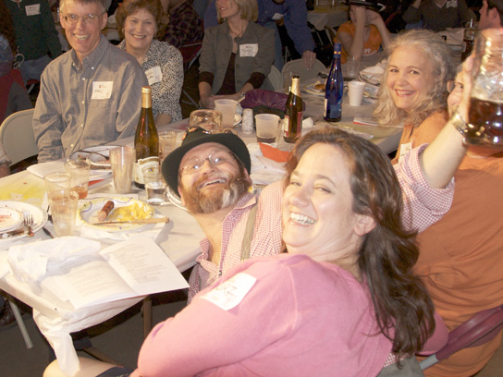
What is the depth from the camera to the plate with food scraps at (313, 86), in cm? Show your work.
Edge pixels: (301, 89), (325, 89)
Physical size parallel to the image plane ~ 15.1 cm
Size in the image = 325 - 301 = 24 px
Focal length ~ 560 px
Distance = focal length * physical size / size in the image = 560 * 15.1 / 24 = 352.3 cm
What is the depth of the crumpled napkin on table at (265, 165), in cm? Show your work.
Edge pixels: (258, 143), (258, 184)
Physical size parallel to the image plane ~ 16.3 cm
Size in the image = 184 - 143 = 41 px
Distance = focal length * physical size / size in the image = 560 * 16.3 / 41 = 222.6 cm
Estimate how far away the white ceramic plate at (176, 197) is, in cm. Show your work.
Edge pixels: (166, 192), (186, 210)
Physical size parallel to the image plane ~ 9.5 cm
Size in the image = sqrt((186 - 166)**2 + (210 - 192)**2) = 27 px
Distance = focal length * physical size / size in the image = 560 * 9.5 / 27 = 197.0 cm
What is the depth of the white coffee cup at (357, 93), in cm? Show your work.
Edge pixels: (357, 80), (352, 106)
Physical size parallel to the image plane ~ 15.6 cm
Size in the image = sqrt((357 - 352)**2 + (106 - 80)**2) = 26 px
Distance = focal length * physical size / size in the image = 560 * 15.6 / 26 = 336.0 cm
